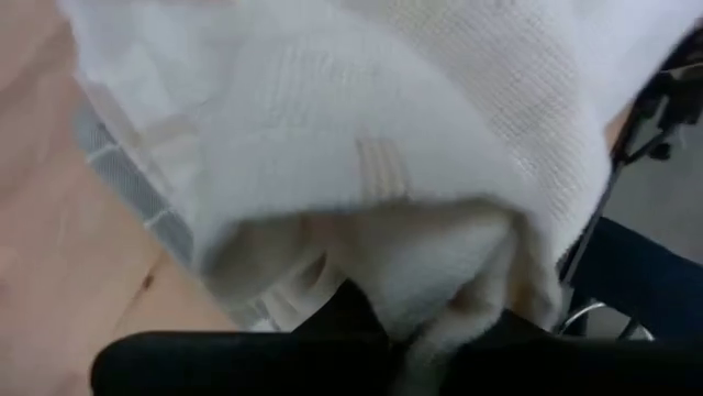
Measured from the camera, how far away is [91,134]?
6.44 inches

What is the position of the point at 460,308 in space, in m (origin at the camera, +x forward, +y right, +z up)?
(0.066, 0.020, -0.020)

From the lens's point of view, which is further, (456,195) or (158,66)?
(158,66)

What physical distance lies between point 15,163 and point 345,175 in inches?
6.34

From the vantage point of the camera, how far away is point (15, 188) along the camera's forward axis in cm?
15.6

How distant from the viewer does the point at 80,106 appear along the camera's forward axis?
0.163 m

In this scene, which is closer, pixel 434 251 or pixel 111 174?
pixel 434 251

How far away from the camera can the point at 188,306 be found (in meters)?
0.181

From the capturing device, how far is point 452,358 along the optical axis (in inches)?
2.44

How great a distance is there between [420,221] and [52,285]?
0.175 metres

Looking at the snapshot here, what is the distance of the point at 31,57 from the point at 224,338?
195 mm

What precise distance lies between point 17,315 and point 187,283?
70 millimetres

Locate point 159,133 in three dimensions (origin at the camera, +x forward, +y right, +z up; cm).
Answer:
(15.1, -8.3, 2.9)

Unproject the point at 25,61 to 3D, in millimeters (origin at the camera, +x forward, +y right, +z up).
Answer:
(156, -146, 62)

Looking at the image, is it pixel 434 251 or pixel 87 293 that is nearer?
pixel 434 251

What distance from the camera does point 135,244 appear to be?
0.172 metres

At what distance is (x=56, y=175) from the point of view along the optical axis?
0.528 feet

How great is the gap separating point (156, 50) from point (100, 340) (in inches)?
5.40

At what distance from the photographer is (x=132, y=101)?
5.98 inches

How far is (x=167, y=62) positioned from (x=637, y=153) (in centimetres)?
34.2

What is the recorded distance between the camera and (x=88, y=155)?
6.49 inches

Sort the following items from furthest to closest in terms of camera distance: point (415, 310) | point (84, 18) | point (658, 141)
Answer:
1. point (658, 141)
2. point (84, 18)
3. point (415, 310)

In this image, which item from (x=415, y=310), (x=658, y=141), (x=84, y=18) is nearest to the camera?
(x=415, y=310)
